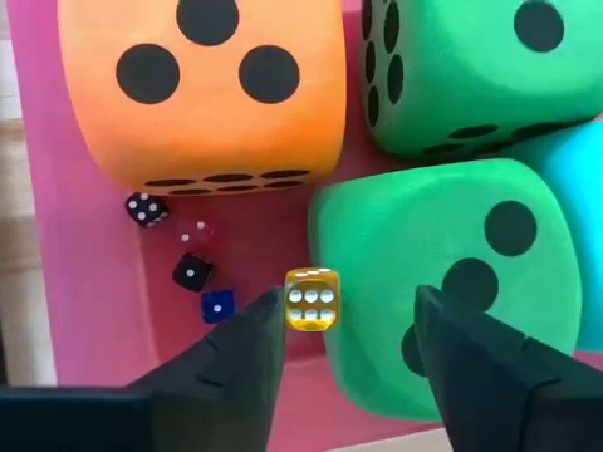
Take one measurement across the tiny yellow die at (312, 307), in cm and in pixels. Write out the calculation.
True span ~ 1.7 cm
Edges: (312, 268), (312, 330)
Span in pixels = 330 - 268 = 62 px
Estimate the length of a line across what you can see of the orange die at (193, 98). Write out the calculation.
True span ~ 7.6 cm
Edges: (70, 98), (346, 98)
Span in pixels = 346 - 70 = 276 px
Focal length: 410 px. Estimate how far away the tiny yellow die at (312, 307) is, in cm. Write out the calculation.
Depth = focal length * true span / span in pixels = 410 * 1.7 / 62 = 11.2 cm
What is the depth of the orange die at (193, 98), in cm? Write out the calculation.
Depth = focal length * true span / span in pixels = 410 * 7.6 / 276 = 11.3 cm
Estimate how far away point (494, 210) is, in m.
0.121
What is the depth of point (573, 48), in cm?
12.5
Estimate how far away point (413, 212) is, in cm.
11.8
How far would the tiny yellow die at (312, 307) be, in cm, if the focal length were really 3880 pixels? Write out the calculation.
Depth = focal length * true span / span in pixels = 3880 * 1.7 / 62 = 106.4 cm
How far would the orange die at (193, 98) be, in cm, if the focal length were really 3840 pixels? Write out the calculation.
Depth = focal length * true span / span in pixels = 3840 * 7.6 / 276 = 105.7 cm
